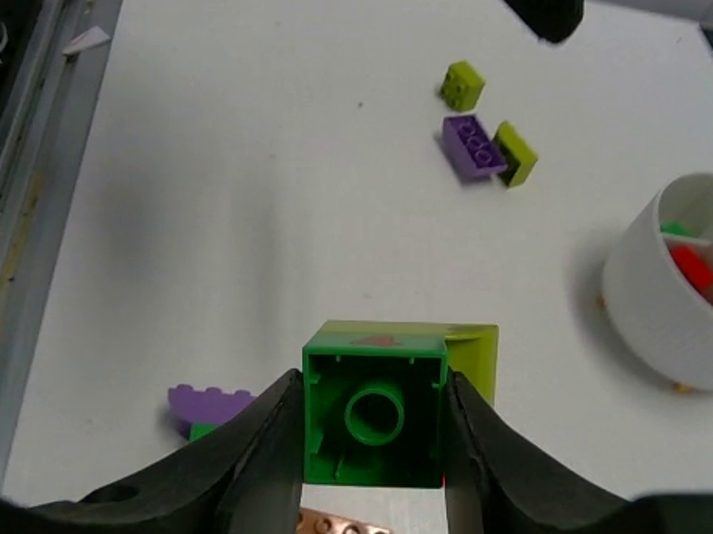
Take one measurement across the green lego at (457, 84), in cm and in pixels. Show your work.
True size ≈ 3.6 cm
Opposite edges: (445, 78), (480, 96)
Size in pixels = sqrt((480 - 445)^2 + (96 - 78)^2) = 39 px
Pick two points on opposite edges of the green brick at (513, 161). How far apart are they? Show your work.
True size ≈ 4.2 cm
Opposite edges: (495, 139), (527, 177)
Size in pixels = sqrt((527 - 495)^2 + (177 - 139)^2) = 50 px
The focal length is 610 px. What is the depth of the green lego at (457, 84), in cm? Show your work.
Depth = focal length * true size / size in pixels = 610 * 3.6 / 39 = 56.3 cm
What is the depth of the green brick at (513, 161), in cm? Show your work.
Depth = focal length * true size / size in pixels = 610 * 4.2 / 50 = 51.2 cm
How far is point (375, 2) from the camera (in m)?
0.623
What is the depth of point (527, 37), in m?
0.658
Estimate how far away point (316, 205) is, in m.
0.465
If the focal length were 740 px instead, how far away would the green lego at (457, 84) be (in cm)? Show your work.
Depth = focal length * true size / size in pixels = 740 * 3.6 / 39 = 68.3 cm
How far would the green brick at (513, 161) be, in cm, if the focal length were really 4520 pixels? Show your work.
Depth = focal length * true size / size in pixels = 4520 * 4.2 / 50 = 379.7 cm
